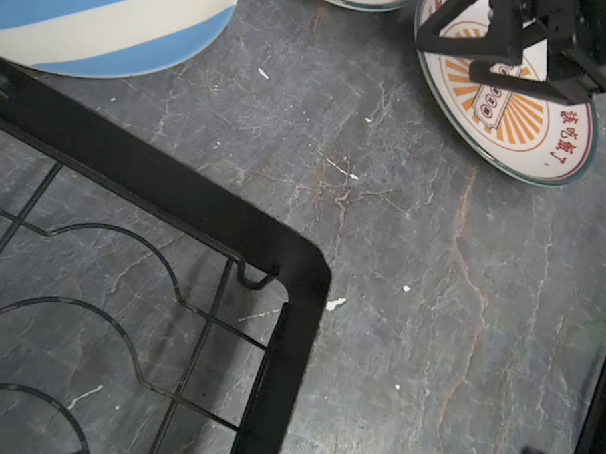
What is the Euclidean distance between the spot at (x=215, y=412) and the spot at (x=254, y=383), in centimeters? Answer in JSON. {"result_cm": 2.3}
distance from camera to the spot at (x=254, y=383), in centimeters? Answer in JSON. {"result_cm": 23.1}
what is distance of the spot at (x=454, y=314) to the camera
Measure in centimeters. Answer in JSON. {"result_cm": 30.0}
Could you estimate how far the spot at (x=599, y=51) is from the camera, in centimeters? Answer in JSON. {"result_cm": 26.7}
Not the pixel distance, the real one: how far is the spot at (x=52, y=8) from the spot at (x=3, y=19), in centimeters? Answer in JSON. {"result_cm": 2.6}
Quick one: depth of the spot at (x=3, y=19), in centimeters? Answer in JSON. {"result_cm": 22.9}
